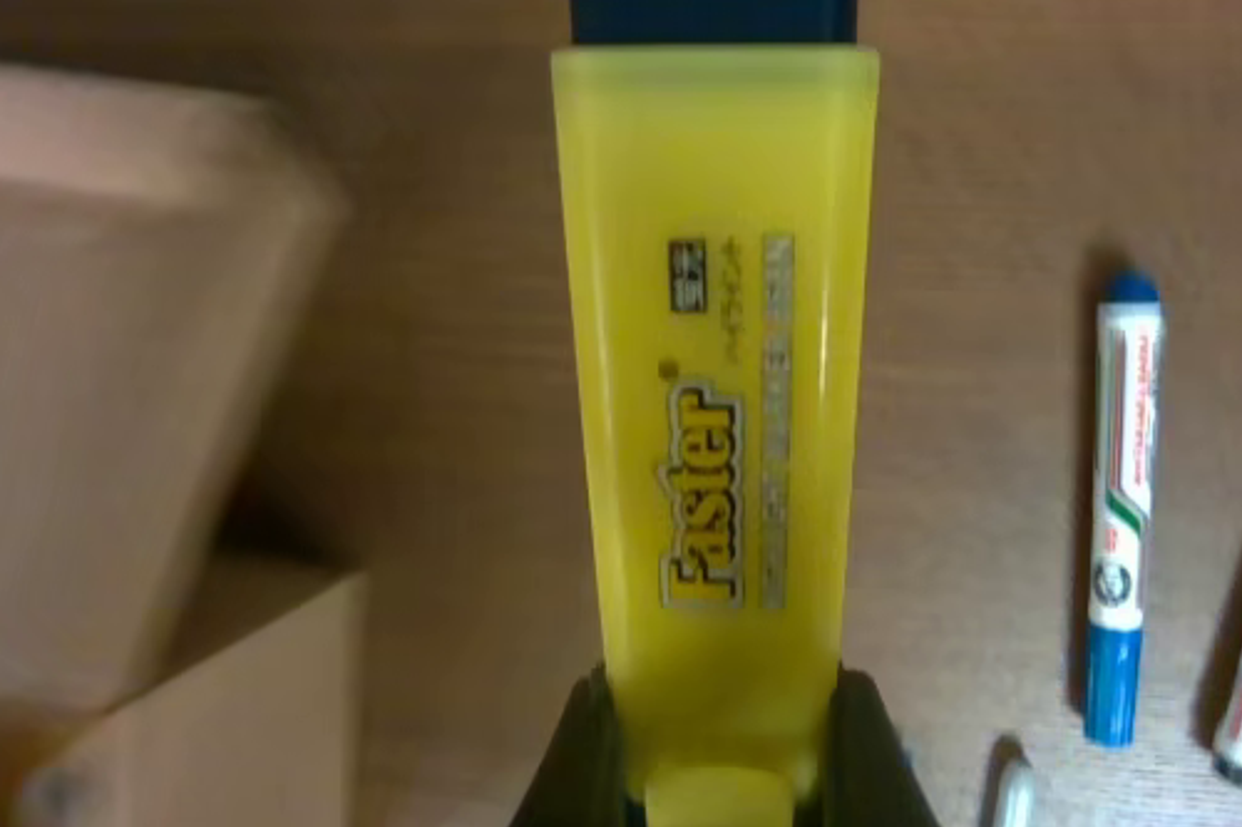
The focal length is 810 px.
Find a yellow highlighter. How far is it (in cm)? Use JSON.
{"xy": [714, 135], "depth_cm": 6.4}
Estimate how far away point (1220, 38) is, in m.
0.22
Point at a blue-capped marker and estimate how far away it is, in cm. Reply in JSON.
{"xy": [1131, 309], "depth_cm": 21.9}
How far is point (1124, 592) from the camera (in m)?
0.23
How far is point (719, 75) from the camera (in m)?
0.06
